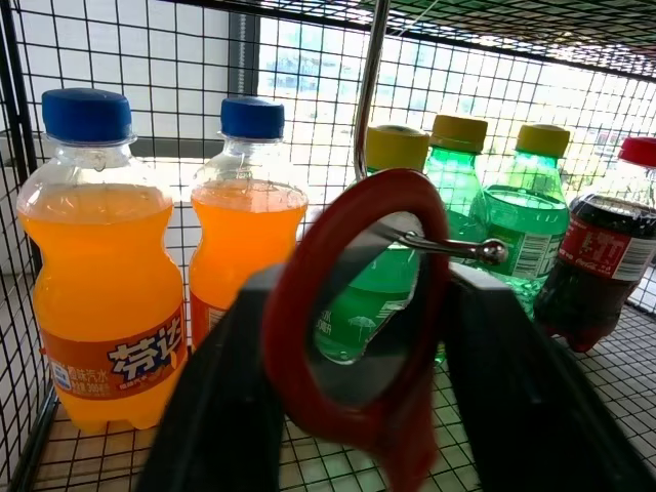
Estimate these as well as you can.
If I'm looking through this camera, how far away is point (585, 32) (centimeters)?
around 24.0 cm
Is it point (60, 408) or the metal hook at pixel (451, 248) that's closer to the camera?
the metal hook at pixel (451, 248)
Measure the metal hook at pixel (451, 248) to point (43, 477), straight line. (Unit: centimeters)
around 21.3 cm
